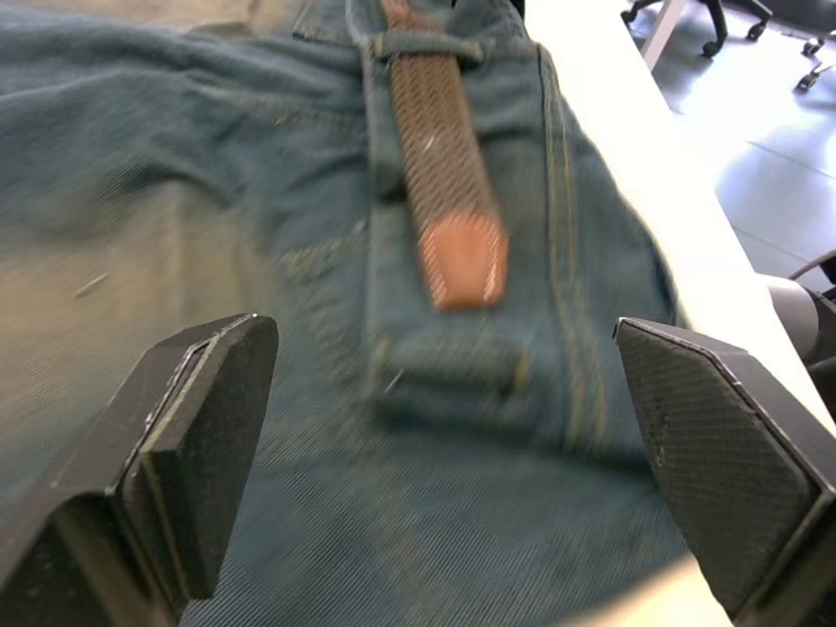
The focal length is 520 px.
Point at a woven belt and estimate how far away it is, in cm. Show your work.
Pixel: (463, 238)
Edge pixels: (407, 187), (484, 171)
Size in the image = √((484 - 407)² + (187 - 171)²) = 79 px
Actual size ≈ 3.2 cm
Distance = focal length · actual size / size in the image = 520 · 3.2 / 79 = 21.1 cm
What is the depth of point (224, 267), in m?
0.191
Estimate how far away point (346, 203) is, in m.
0.216
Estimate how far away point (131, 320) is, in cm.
17.3
